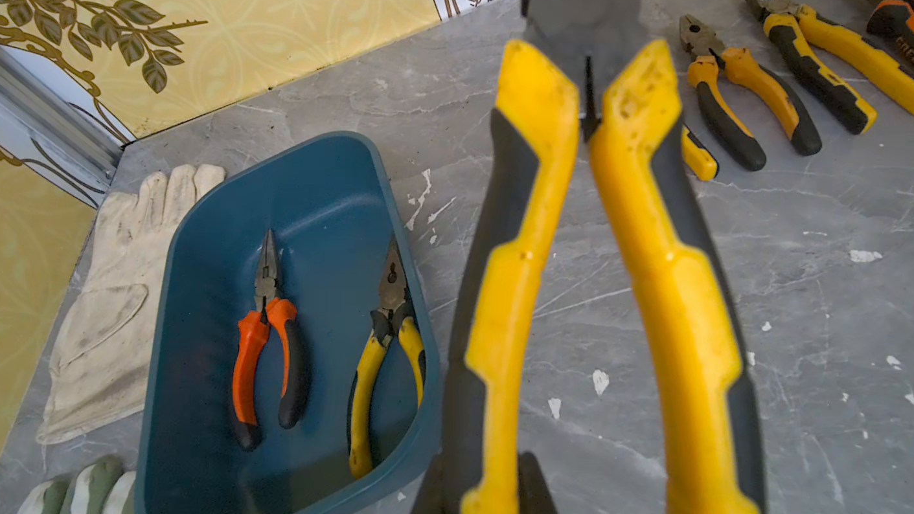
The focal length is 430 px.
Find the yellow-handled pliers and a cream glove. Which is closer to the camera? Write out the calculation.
Yellow-handled pliers: pixel (394, 321), depth: about 28.5 cm
Cream glove: pixel (100, 356), depth: about 35.3 cm
Depths: 28.5 < 35.3
Answer: yellow-handled pliers
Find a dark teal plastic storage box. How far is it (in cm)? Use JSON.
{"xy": [225, 502], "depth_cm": 25.1}
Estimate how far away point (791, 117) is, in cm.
29.6
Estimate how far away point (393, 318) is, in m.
0.287
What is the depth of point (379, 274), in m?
0.327
